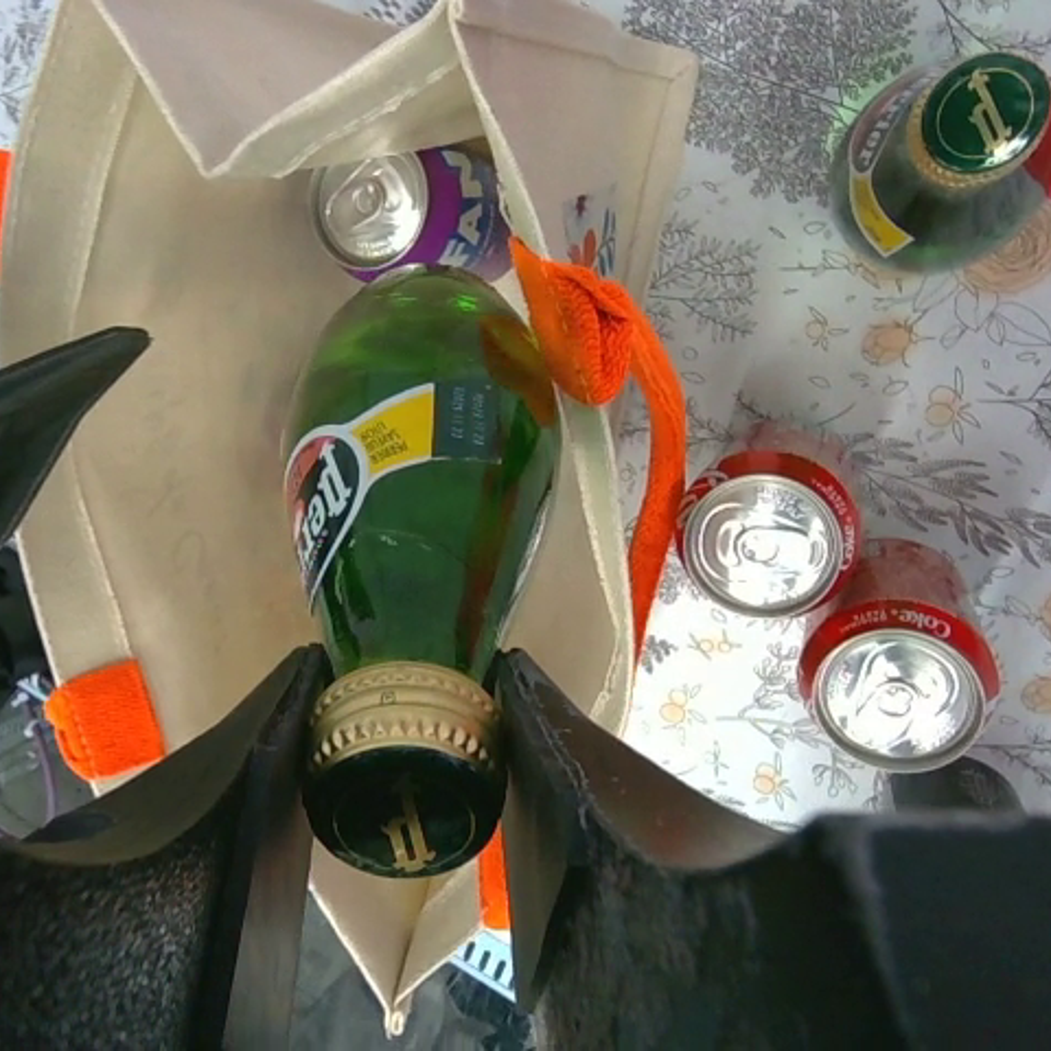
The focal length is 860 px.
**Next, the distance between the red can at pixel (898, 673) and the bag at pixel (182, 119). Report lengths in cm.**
28.9 centimeters

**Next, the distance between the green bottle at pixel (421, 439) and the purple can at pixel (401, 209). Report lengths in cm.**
20.9 centimeters

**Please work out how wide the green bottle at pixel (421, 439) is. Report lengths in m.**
0.041 meters

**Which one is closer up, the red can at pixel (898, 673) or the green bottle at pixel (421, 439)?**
The green bottle

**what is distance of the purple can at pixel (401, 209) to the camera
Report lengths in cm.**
33.9 centimeters

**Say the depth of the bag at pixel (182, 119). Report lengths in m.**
0.216 meters

